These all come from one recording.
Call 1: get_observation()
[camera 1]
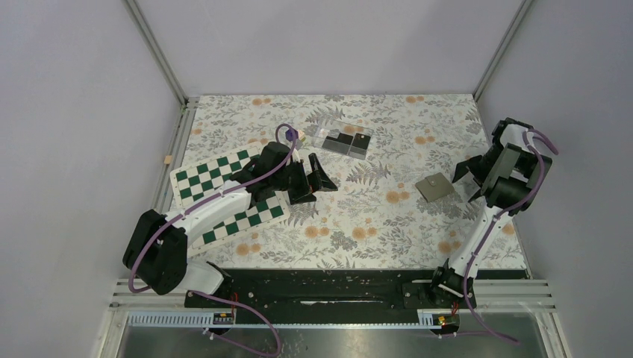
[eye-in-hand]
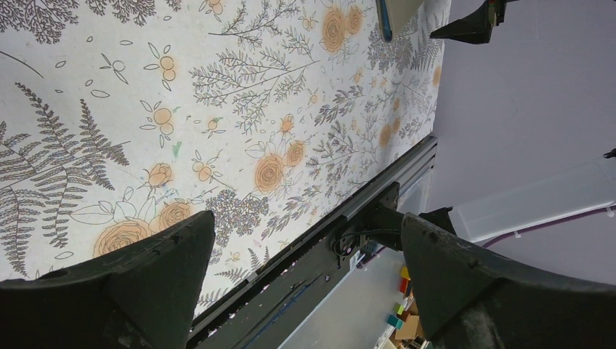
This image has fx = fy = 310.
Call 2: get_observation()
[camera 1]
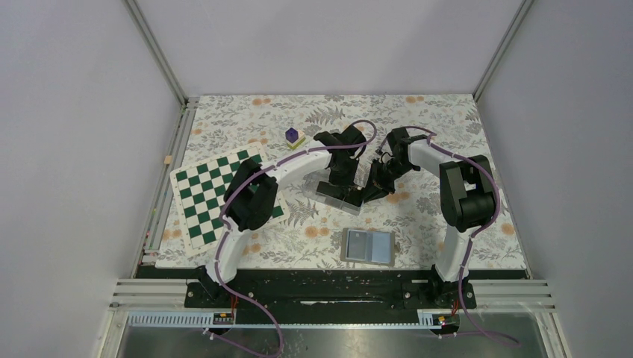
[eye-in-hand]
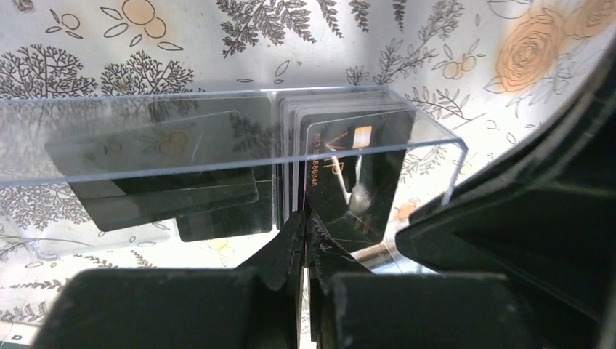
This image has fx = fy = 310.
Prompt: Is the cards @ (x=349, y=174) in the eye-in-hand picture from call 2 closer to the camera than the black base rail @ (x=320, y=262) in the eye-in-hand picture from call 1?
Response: Yes

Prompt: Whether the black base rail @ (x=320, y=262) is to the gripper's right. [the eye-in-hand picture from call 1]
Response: Yes

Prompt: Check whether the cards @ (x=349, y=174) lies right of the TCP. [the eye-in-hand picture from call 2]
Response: Yes

